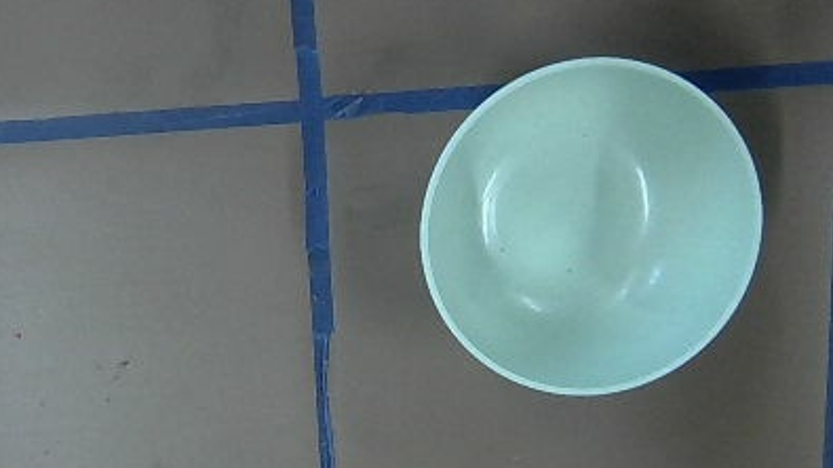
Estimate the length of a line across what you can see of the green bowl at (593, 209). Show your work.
Actual size ≈ 13.5 cm
Edges: (436, 304), (745, 150)
Apparent size = √((745 − 436)² + (304 − 150)²) = 345 px
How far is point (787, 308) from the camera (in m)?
0.46
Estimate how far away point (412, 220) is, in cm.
44.7
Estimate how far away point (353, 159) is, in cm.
44.1
